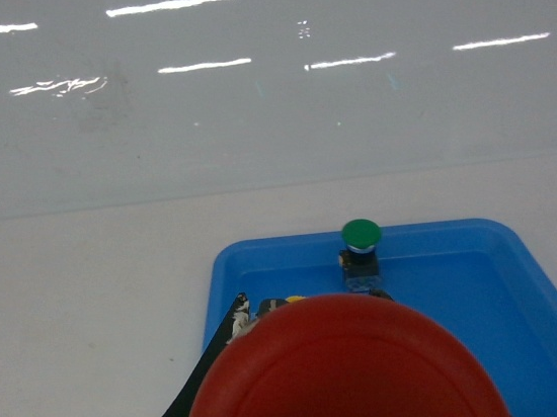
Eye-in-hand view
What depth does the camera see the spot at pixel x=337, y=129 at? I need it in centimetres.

58 cm

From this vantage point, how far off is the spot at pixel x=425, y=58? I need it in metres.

0.55 m

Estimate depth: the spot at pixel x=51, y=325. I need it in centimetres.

44 cm

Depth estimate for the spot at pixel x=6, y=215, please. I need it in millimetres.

623 mm

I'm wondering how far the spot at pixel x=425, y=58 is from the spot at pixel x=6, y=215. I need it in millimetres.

653 mm

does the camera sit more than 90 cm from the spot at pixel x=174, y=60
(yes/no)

no

